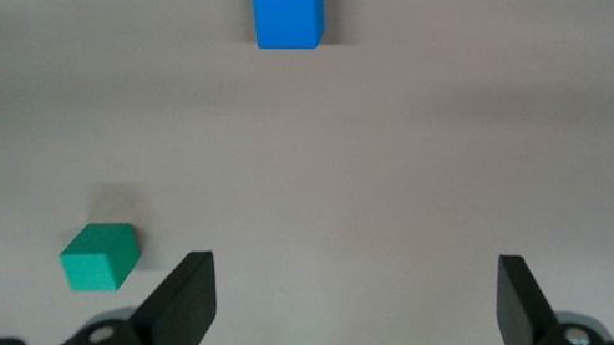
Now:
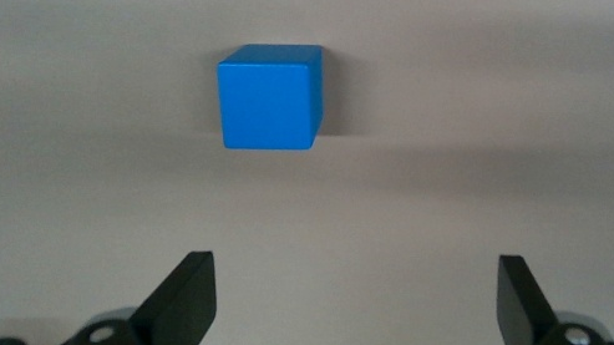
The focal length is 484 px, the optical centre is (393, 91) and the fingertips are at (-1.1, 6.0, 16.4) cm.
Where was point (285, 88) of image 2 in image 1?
[297, 5]
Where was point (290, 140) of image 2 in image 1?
[302, 41]
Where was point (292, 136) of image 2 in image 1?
[303, 38]
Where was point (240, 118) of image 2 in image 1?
[268, 27]
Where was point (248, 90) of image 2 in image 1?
[272, 6]
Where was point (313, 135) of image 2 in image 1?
[318, 39]
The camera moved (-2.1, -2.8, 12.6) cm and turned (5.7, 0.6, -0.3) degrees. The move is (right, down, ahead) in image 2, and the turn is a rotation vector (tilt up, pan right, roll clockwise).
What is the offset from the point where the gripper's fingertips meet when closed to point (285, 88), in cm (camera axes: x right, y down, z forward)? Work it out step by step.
Same point in image 1: (297, 5)
Lens distortion: small
Without the rotation = (297, 5) rotated by (-5.7, -0.6, 0.3) degrees = (293, 53)
Parallax in y = 53 - 88 = -35 px
Pixels from centre = 53 - 91 = -38 px
Depth = (focal length × move down - pixels from centre × move ahead) / parallax = (484 × (-2.8) - (-38) × 12.6) / (-35) = (-1355.2 - (-478.8)) / (-35) = -876.4 / (-35) = 25.0 cm
Right of the camera = (x - centre x) × depth / focal length = (285 - 393) × 25.0 / 484 = -5.6 cm
Down from the camera = (y - centre y) × depth / focal length = (88 - 91) × 25.0 / 484 = -0.2 cm
Offset = (right, down, depth) - fingertips = (-5.6, -0.2, 25.0) - (-1.1, 6.0, 16.4) = (-4.5, -6.2, 8.6) cm
Between the fingers? no
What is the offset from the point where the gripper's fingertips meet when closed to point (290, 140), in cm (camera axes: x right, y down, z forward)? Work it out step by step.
Same point in image 1: (302, 41)
Lens distortion: small
Without the rotation = (302, 41) rotated by (-5.7, -0.6, 0.3) degrees = (297, 89)
Parallax in y = 89 - 140 = -51 px
Pixels from centre = 89 - 91 = -2 px
Depth = (focal length × move down - pixels from centre × move ahead) / parallax = (484 × (-2.8) - (-2) × 12.6) / (-51) = (-1355.2 - (-25.2)) / (-51) = -1330 / (-51) = 26.1 cm
Right of the camera = (x - centre x) × depth / focal length = (290 - 393) × 26.1 / 484 = -5.6 cm
Down from the camera = (y - centre y) × depth / focal length = (140 - 91) × 26.1 / 484 = 2.6 cm
Offset = (right, down, depth) - fingertips = (-5.6, 2.6, 26.1) - (-1.1, 6.0, 16.4) = (-4.5, -3.4, 9.7) cm
Between the fingers? no
